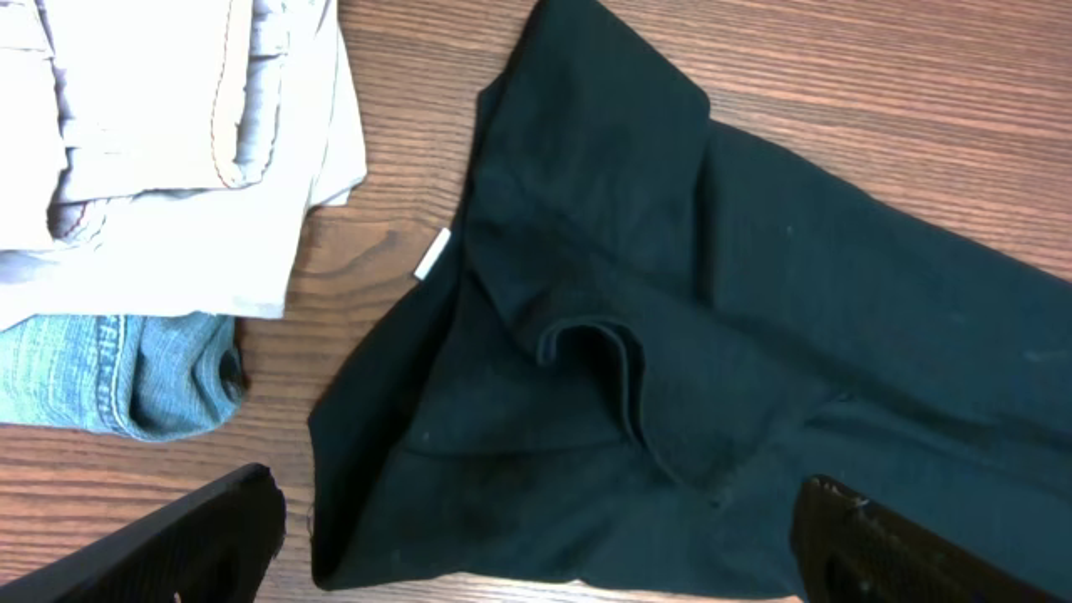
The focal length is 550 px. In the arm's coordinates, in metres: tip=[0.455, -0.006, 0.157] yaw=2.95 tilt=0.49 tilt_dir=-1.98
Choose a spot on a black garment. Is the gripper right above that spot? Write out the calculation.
Black garment: pixel (690, 334)
Going straight down, the gripper lands at: (495, 384)
Gap right in the image ≈ 0.091 m
Gap up in the image ≈ 0.024 m
Image right, in the arm's axes = (cos(yaw), sin(yaw)) = (cos(2.95), sin(2.95)) = (-0.982, 0.190)
Image up, in the arm's axes = (-sin(yaw), cos(yaw)) = (-0.190, -0.982)
Move = gap right · image right + gap up · image up = 0.091 · (-0.982, 0.190) + 0.024 · (-0.190, -0.982) = (-0.094, -0.006) m
Target = tip + move = (0.455, -0.006) + (-0.094, -0.006) = (0.361, -0.012) m
Length of the move = √((-0.094)² + (-0.006)²) = 0.094 m
Lined up (within 0.02 m)? 0.094 ≥ 0.02, so no
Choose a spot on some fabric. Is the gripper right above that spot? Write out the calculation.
Fabric: pixel (124, 376)
Going straight down, the gripper lands at: (495, 384)
Gap right in the image ≈ -0.142 m
Gap up in the image ≈ 0.007 m
Image right, in the arm's axes = (cos(yaw), sin(yaw)) = (cos(2.95), sin(2.95)) = (-0.982, 0.190)
Image up, in the arm's axes = (-sin(yaw), cos(yaw)) = (-0.190, -0.982)
Move = gap right · image right + gap up · image up = -0.142 · (-0.982, 0.190) + 0.007 · (-0.190, -0.982) = (0.138, -0.034) m
Target = tip + move = (0.455, -0.006) + (0.138, -0.034) = (0.593, -0.040) m
Length of the move = √(0.138² + (-0.034)²) = 0.142 m
Lined up (within 0.02 m)? 0.142 ≥ 0.02, so no
